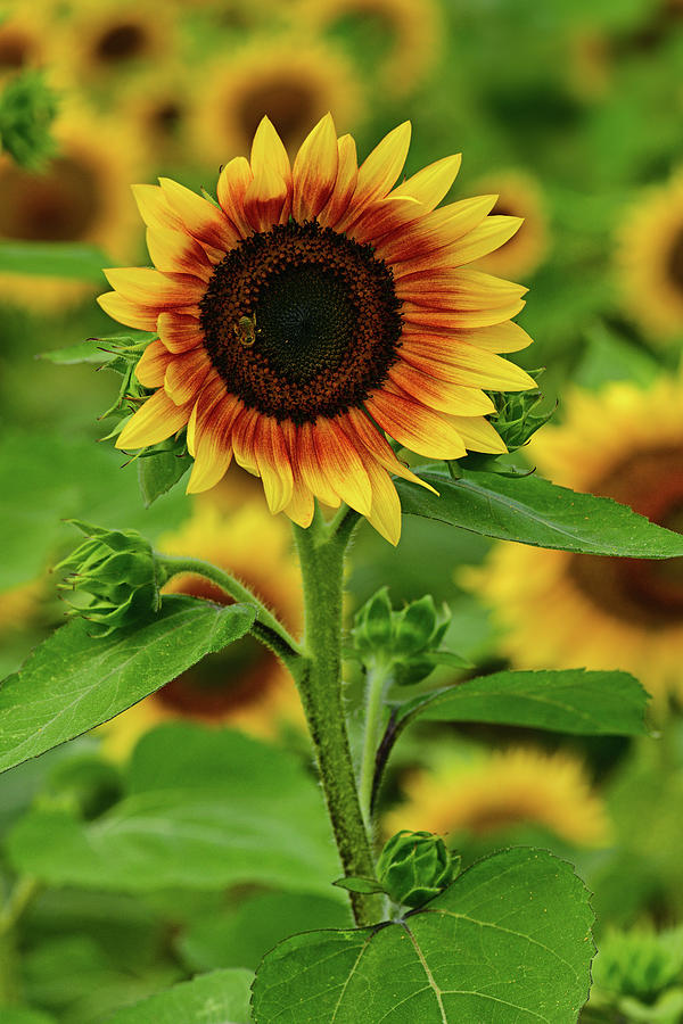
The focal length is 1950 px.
Tell me the distance between the camera and the dark flower center at x=301, y=321. Answer in mm.

642

quick check: the sunflower stem at x=331, y=703 or the green leaf at x=191, y=822 closer to cam?

sunflower stem

Judging by depth only, is the spot at x=161, y=373 nearer to the viewer than the spot at x=383, y=671? (Y/N)

Y

Can you tell me which is farther away, the spot at x=17, y=110 or the spot at x=303, y=488?

spot at x=17, y=110

How far is the yellow petal at x=436, y=229 from where the picture was taken in mm?

611

